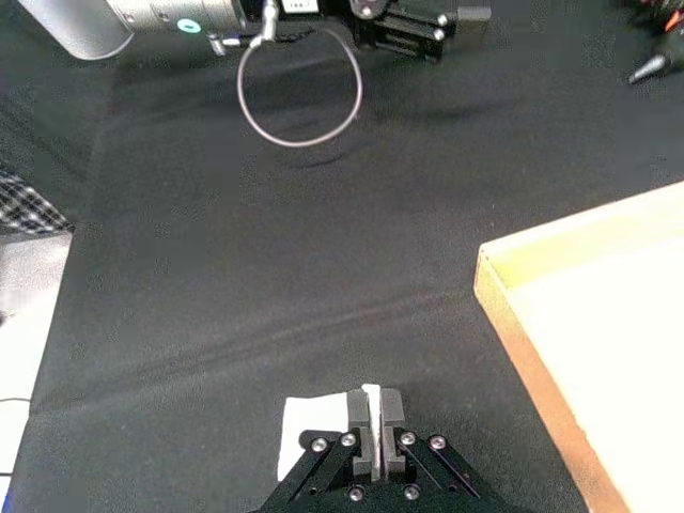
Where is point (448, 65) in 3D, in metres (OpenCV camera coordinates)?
(0.095, -0.170, 0.370)

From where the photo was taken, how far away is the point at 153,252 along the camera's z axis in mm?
295

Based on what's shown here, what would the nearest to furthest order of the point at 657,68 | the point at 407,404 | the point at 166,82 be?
the point at 407,404 → the point at 657,68 → the point at 166,82

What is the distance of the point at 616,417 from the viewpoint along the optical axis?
19.0 centimetres

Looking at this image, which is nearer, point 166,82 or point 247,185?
point 247,185

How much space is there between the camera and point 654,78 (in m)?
0.320

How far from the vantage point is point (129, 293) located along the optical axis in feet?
0.910

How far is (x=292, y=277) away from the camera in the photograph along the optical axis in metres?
0.264

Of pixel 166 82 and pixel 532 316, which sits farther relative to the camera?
pixel 166 82

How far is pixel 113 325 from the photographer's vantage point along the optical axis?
26.4 cm

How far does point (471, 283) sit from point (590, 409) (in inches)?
3.31

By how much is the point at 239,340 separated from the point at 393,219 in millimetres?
123

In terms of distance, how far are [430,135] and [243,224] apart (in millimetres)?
156

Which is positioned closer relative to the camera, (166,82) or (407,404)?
(407,404)

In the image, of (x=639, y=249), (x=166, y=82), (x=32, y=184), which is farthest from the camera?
(x=32, y=184)

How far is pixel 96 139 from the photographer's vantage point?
0.392 meters

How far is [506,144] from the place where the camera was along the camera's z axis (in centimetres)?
30.3

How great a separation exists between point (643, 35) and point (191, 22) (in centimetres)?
36.3

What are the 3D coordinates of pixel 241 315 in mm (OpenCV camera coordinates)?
(-60, 35, 253)

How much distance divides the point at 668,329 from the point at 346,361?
0.533ft

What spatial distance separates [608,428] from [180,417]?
209mm

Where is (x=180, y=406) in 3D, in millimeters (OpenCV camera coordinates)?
(-87, 81, 226)

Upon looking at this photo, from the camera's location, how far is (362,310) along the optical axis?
243mm
